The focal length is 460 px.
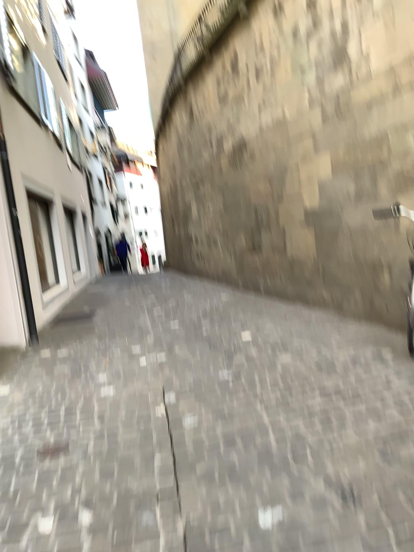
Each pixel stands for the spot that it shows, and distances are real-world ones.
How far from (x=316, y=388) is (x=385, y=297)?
1262mm

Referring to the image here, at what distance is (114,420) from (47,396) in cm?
89

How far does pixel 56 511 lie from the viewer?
2205 mm

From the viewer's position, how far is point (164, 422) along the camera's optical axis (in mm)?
3211

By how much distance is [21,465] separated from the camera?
267cm

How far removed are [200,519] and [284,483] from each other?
47 cm

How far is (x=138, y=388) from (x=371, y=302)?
236 centimetres

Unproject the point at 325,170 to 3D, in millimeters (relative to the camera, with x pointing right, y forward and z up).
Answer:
(1287, 4926, 1072)

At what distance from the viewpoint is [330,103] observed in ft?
15.7

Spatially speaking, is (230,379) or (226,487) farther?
(230,379)

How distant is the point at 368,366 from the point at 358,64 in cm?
280

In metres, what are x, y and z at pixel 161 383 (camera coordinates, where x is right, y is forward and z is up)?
(-0.39, 4.02, -1.00)

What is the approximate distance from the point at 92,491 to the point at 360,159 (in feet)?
11.9

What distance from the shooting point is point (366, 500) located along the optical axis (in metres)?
2.07

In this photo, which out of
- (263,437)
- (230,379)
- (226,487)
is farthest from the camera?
(230,379)

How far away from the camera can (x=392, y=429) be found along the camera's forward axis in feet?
8.93

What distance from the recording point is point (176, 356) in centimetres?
482

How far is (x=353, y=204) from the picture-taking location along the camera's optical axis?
4.52 metres

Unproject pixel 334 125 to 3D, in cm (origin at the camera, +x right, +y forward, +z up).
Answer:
(132, 473, 150)

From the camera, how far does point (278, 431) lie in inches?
114

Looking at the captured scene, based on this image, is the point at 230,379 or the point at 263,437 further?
the point at 230,379

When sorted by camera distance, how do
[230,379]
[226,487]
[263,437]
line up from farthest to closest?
[230,379] > [263,437] > [226,487]
